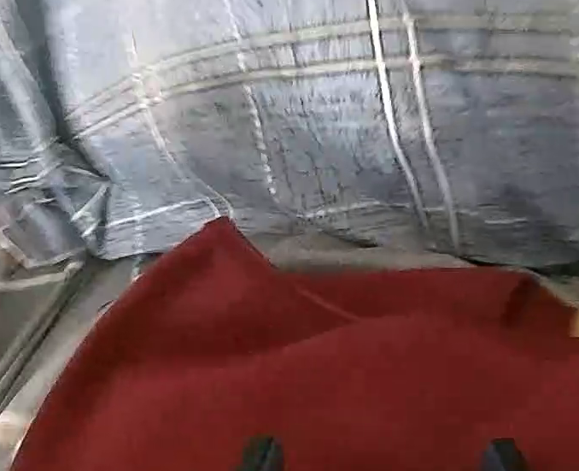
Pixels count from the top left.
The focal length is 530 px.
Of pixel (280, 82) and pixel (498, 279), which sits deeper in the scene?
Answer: pixel (280, 82)
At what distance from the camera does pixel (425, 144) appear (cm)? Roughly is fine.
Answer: approx. 20 cm
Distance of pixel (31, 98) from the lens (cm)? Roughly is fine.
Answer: approx. 34 cm
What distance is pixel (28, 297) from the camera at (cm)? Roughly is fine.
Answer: approx. 35 cm
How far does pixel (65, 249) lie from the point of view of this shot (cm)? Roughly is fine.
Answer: approx. 38 cm
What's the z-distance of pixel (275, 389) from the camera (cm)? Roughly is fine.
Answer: approx. 14 cm
